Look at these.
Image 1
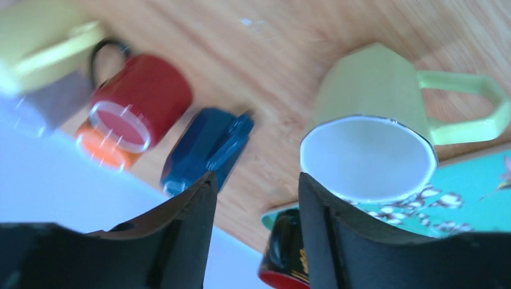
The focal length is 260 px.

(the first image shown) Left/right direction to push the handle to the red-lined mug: left.
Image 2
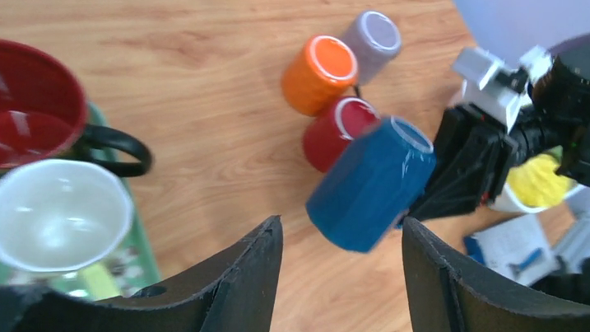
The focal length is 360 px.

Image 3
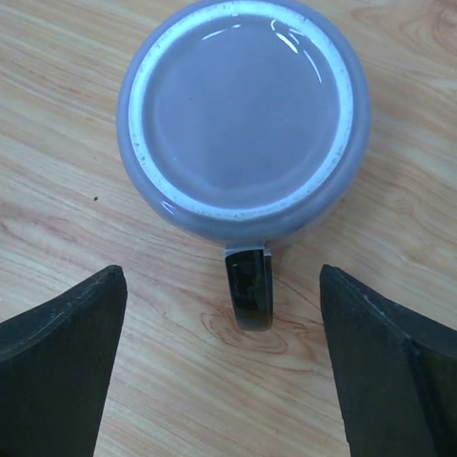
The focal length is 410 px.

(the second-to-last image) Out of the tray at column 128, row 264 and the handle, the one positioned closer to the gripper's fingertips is the handle.
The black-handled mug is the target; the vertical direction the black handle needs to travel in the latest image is up.
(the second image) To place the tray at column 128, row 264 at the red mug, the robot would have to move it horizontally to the right in the image.
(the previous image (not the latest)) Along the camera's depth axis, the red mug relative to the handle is farther.
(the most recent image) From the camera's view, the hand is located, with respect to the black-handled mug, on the left.
